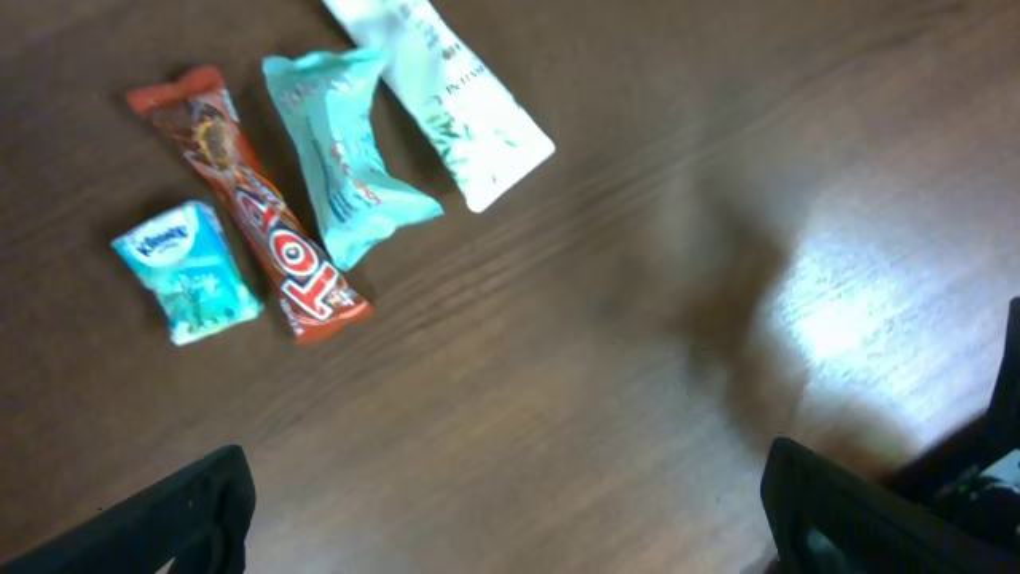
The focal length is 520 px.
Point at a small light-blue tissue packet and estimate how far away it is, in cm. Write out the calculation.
Location: (188, 275)
Edges: (156, 216), (215, 332)
Size in the image = √((215 - 156)² + (332 - 216)²) = 130 px
Physical size ≈ 7.5 cm
Depth = focal length × physical size / size in the image = 520 × 7.5 / 130 = 30.0 cm
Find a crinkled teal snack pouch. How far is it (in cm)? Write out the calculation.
Location: (345, 152)
Edges: (316, 52), (387, 238)
Size in the image = √((387 - 316)² + (238 - 52)²) = 199 px
Physical size ≈ 11.2 cm
Depth = focal length × physical size / size in the image = 520 × 11.2 / 199 = 29.3 cm
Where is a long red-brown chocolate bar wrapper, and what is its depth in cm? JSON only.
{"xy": [254, 208], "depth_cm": 30.4}
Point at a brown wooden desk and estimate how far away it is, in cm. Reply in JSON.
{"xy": [639, 397], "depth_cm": 38.4}
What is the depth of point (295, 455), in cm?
35.1
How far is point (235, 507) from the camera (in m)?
0.091
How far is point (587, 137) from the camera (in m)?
0.358
